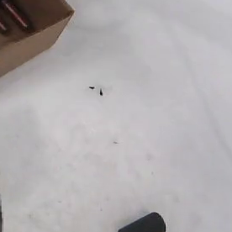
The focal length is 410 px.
Guess how far the point at x=45, y=21 is from the lens. Report lengths in cm.
Approx. 33.9 centimeters
how far the point at x=222, y=102 from the point at x=45, y=21
Report lengths in cm.
Approx. 20.1 centimeters
The point at x=50, y=199 is how far from the camera (cm)?
Approx. 30.2 centimeters
How far away from the viewer does the point at x=159, y=203 sit (cm)?
Approx. 34.2 centimeters
Looking at this photo, is the point at x=36, y=187 or the point at x=222, y=102 farther from where the picture was taken?
The point at x=222, y=102
